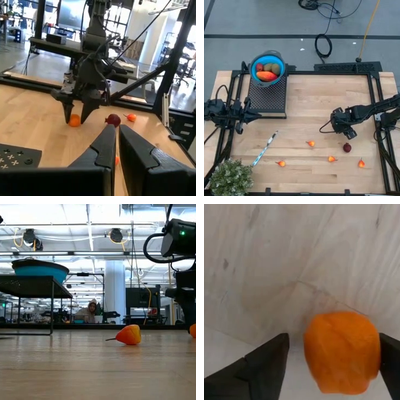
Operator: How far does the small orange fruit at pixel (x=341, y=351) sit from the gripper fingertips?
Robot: It's 2.3cm.
